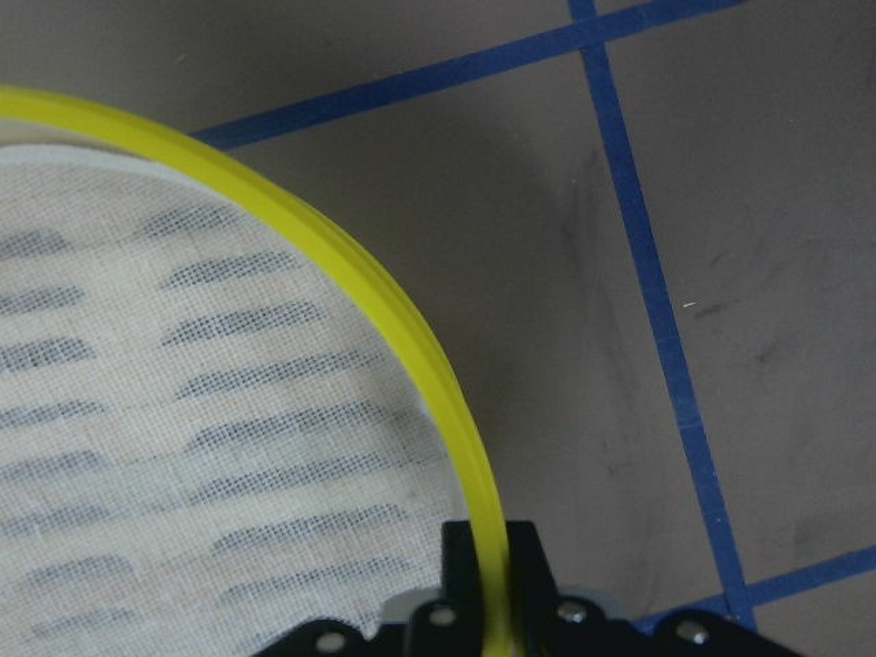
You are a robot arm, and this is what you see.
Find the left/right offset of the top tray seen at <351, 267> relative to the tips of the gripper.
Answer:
Left by 31 millimeters.
